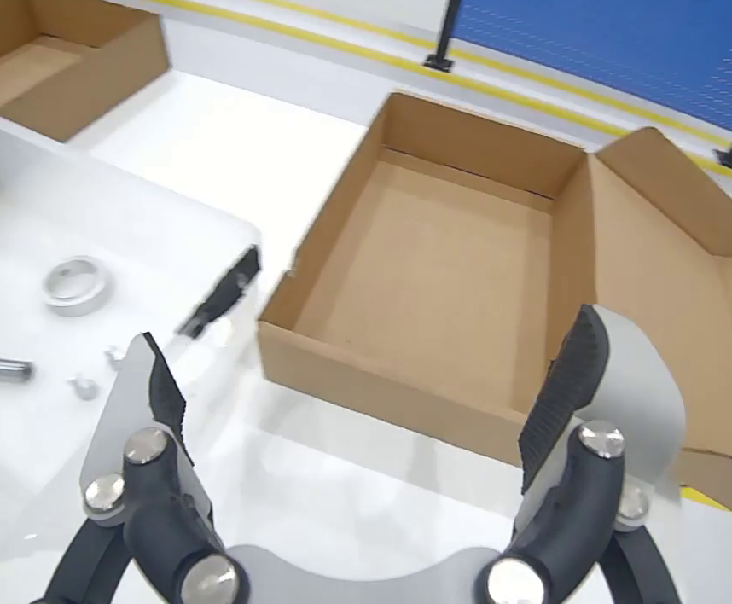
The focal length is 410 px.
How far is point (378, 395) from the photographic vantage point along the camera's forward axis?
0.26 m

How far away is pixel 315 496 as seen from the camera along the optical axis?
25.7 centimetres

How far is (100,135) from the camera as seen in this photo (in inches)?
16.86

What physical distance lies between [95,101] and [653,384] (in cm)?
53.6

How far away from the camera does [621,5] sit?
1439mm

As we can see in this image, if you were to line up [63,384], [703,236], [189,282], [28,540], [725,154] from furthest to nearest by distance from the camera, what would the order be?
1. [725,154]
2. [703,236]
3. [189,282]
4. [63,384]
5. [28,540]

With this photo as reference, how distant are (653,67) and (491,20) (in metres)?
0.69

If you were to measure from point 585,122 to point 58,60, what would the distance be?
1892mm

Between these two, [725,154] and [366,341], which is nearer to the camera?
[366,341]

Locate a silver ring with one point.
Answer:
(77, 284)

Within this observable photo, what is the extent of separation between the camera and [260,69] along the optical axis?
173.6cm

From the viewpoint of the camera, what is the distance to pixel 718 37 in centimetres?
139.6

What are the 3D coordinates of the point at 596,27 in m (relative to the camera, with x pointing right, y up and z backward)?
(0.909, 1.076, -1.526)

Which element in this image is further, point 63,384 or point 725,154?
point 725,154

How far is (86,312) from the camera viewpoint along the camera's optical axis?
0.31 meters

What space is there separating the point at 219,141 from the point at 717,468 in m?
0.50

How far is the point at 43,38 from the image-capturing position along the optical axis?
0.53 metres

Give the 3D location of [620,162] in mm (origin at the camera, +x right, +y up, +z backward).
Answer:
(258, 138, -403)
